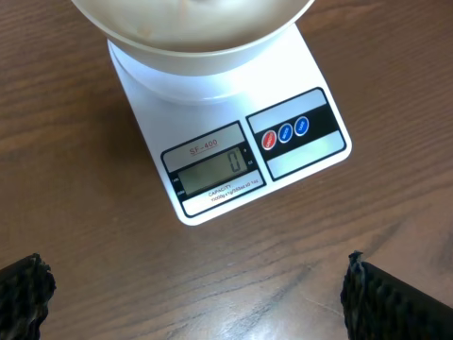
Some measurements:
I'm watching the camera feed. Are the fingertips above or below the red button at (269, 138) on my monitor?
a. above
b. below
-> b. below
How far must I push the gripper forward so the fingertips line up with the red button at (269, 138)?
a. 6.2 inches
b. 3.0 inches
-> a. 6.2 inches
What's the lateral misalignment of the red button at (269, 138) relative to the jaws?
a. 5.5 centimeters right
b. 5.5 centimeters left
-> a. 5.5 centimeters right
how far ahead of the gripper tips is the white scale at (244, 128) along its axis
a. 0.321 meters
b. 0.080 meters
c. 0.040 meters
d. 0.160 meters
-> d. 0.160 meters
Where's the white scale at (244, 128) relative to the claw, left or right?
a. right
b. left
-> a. right
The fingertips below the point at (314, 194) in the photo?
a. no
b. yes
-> b. yes
